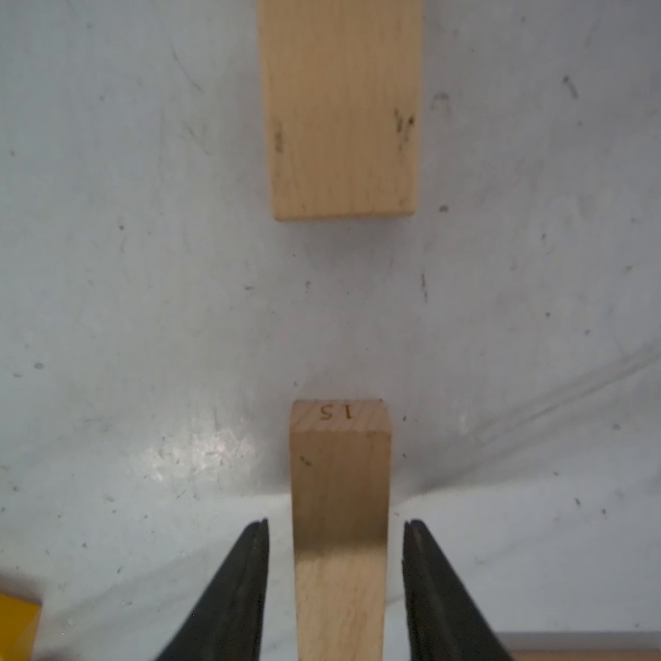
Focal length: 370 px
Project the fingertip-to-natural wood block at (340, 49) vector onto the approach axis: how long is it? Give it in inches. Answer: 0.8
